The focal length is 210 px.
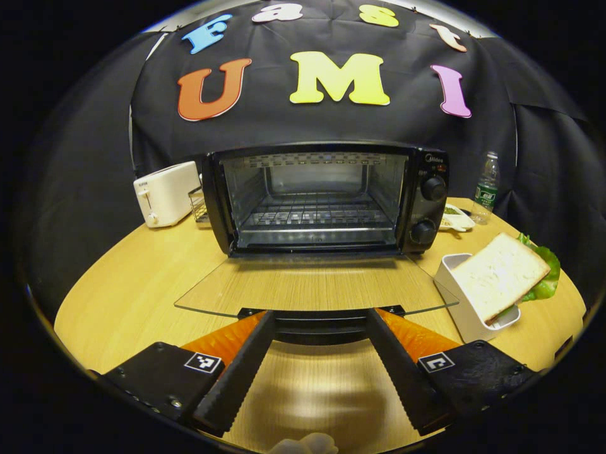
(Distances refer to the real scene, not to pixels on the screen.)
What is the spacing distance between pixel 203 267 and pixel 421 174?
0.36 meters

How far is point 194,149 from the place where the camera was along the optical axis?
0.57 meters

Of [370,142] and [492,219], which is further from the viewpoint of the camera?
[492,219]

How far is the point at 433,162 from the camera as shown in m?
0.20

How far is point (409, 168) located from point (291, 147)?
0.14 metres

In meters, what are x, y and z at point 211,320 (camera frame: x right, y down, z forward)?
(-0.118, 0.129, 0.207)

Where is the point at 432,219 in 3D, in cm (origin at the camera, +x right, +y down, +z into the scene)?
(17.5, -1.3, 23.3)

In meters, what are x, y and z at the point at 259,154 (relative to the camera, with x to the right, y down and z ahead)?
(-0.051, -0.094, 0.214)

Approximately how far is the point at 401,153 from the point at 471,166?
639mm

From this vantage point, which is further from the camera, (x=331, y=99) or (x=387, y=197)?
(x=331, y=99)

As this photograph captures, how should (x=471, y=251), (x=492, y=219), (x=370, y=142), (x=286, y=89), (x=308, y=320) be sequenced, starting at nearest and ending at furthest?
(x=308, y=320)
(x=370, y=142)
(x=471, y=251)
(x=492, y=219)
(x=286, y=89)

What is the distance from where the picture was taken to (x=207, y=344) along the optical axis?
0.09 m

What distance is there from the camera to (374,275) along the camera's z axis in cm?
26.3

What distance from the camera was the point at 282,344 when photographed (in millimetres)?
176

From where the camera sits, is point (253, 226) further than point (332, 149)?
Yes

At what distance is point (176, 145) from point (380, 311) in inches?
31.09

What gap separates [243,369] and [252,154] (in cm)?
22.7

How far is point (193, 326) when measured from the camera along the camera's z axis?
0.19m

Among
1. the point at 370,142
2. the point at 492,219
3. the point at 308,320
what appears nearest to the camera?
the point at 308,320

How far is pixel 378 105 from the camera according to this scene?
0.49 metres

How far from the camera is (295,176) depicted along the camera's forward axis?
1.432 ft

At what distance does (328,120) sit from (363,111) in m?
0.12

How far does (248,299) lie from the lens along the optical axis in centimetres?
24.0
